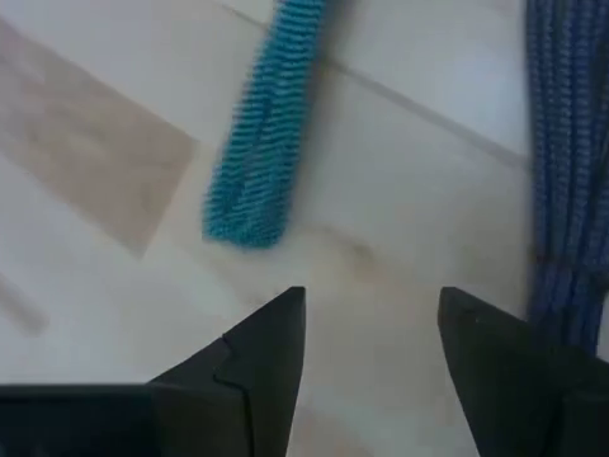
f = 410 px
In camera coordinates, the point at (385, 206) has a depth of 4.8 in.
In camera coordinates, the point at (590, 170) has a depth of 3.8 in.
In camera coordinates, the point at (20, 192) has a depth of 6.9 in.
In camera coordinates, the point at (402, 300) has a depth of 4.7 in.
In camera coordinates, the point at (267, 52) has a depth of 4.8 in.
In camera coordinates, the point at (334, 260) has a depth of 5.0 in.
